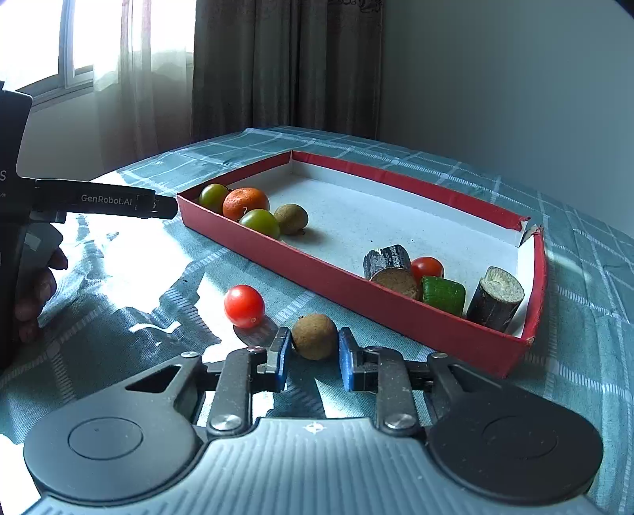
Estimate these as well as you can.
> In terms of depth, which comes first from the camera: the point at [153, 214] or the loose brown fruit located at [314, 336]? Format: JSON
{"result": "loose brown fruit located at [314, 336]"}
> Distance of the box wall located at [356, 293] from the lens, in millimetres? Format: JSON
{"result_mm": 177}
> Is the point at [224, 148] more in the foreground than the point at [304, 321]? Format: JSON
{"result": false}
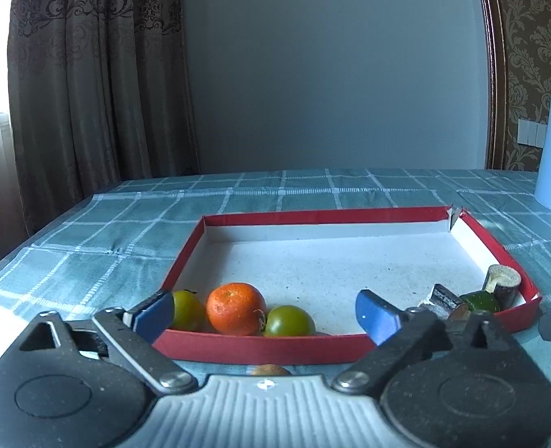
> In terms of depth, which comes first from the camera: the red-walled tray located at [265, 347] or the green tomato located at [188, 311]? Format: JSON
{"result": "red-walled tray"}
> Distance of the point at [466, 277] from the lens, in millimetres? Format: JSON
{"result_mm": 260}
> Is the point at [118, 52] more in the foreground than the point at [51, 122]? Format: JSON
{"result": false}
